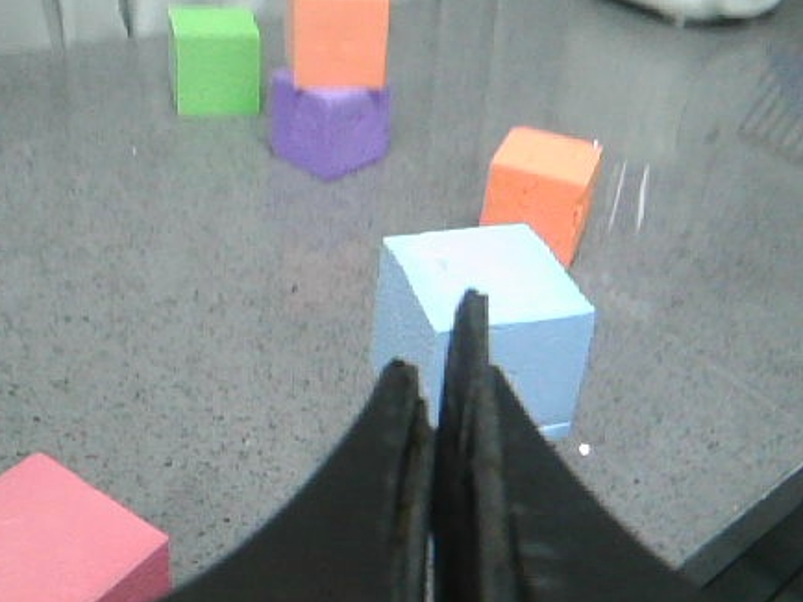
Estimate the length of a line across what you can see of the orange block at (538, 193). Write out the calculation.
True span ~ 6.1 cm
Opposite edges: (488, 183), (589, 205)
Apparent span = sqrt((589 - 488)**2 + (205 - 183)**2) = 103 px
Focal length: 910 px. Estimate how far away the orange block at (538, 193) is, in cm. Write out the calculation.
Depth = focal length * true span / apparent span = 910 * 6.1 / 103 = 53.9 cm
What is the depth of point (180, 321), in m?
0.468
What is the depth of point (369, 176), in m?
0.628
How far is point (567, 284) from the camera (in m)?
0.323
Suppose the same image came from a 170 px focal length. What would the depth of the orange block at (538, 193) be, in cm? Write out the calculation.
Depth = focal length * true span / apparent span = 170 * 6.1 / 103 = 10.1 cm
